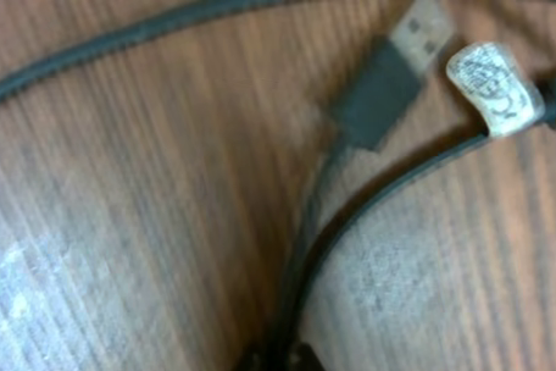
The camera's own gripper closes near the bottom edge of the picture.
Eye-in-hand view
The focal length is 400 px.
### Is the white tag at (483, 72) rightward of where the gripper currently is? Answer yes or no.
Yes

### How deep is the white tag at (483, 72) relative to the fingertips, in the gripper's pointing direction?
1.5 centimeters

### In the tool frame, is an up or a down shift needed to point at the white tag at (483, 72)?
Up

